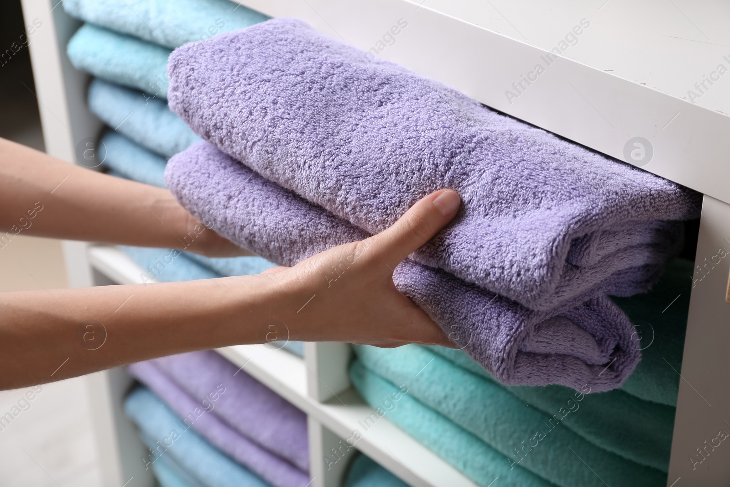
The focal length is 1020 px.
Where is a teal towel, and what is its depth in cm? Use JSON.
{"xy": [596, 416], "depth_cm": 74.4}
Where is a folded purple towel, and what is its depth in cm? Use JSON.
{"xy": [419, 154], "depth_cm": 62.5}
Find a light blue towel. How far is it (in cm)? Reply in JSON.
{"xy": [139, 118], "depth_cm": 98.2}
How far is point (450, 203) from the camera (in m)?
0.612
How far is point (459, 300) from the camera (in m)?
0.626
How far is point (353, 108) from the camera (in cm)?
67.2
